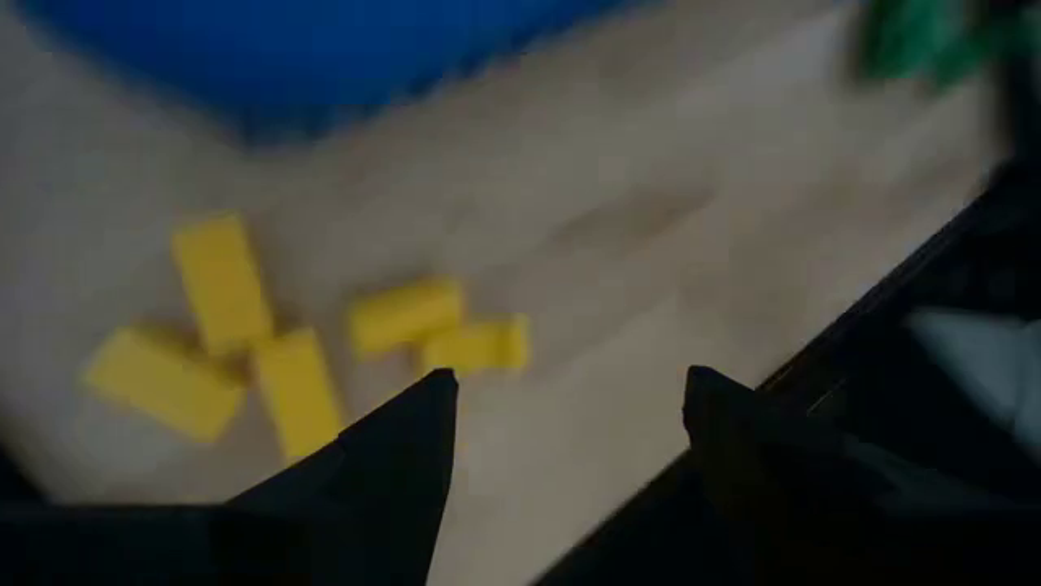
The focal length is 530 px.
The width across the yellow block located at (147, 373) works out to 31 millimetres.
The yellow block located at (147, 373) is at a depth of 219 millimetres.
